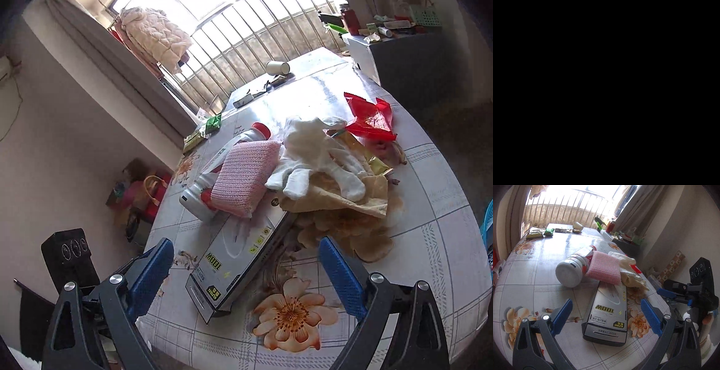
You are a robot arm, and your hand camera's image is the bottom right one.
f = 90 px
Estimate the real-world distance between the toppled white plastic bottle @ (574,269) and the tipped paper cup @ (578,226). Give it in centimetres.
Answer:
66.9 centimetres.
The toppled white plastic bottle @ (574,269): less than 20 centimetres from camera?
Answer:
Yes.
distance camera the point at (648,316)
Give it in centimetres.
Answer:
8.8 centimetres.
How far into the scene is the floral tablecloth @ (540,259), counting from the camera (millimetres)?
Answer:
220 millimetres.
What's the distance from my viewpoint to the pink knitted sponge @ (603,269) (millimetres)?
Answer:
213 millimetres.
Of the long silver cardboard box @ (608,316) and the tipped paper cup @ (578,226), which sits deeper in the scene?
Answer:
The tipped paper cup.
